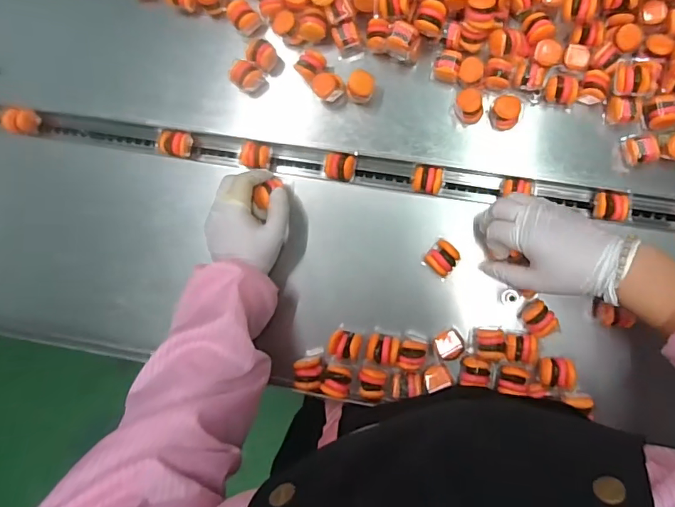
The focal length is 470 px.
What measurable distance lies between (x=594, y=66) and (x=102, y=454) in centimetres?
58.3

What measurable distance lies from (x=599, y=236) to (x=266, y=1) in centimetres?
44.2

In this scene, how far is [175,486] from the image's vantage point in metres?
0.37

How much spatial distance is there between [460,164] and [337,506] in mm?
371

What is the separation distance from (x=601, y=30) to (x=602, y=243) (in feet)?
0.79

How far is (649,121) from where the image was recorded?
18.54 inches

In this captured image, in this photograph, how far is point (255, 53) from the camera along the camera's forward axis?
0.53 m

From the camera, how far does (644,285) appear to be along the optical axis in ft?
1.27

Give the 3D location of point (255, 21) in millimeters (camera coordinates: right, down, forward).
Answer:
(-95, -278, 548)

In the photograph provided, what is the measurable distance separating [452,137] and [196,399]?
1.200 ft

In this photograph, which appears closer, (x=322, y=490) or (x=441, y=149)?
(x=322, y=490)

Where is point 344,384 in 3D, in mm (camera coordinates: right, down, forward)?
(11, 134, 512)

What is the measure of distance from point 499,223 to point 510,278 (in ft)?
0.18

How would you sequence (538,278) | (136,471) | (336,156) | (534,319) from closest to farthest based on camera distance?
(136,471) → (538,278) → (534,319) → (336,156)

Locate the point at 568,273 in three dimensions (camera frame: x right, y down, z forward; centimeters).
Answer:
(20.9, 1.6, 41.1)

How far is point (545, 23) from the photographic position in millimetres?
476

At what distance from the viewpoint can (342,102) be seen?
1.751ft

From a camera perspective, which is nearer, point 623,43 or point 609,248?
point 609,248

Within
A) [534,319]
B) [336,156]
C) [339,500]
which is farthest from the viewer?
[336,156]

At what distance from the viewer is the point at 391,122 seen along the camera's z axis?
1.722 feet

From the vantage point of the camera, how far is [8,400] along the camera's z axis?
5.391ft

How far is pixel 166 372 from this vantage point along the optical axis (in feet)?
1.47
